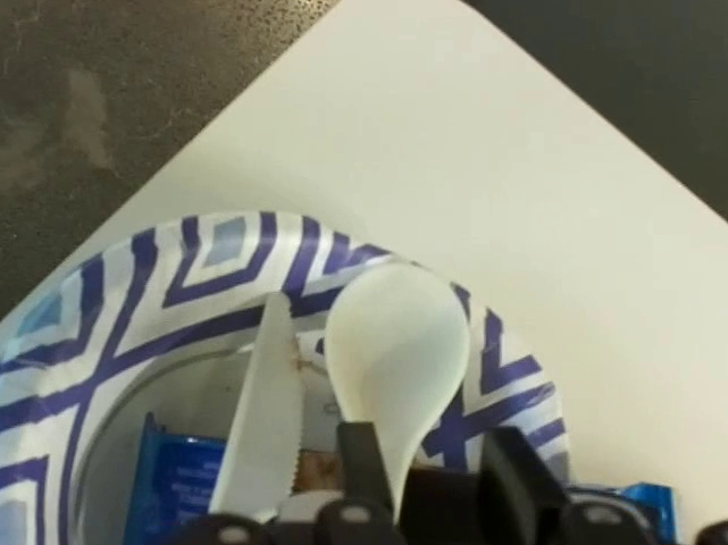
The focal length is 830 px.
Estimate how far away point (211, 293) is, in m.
0.208
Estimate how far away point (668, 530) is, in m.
0.199
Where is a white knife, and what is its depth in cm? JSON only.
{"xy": [264, 444], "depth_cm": 18.1}
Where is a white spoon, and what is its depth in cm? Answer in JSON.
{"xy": [394, 340], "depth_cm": 21.1}
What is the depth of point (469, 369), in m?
0.222
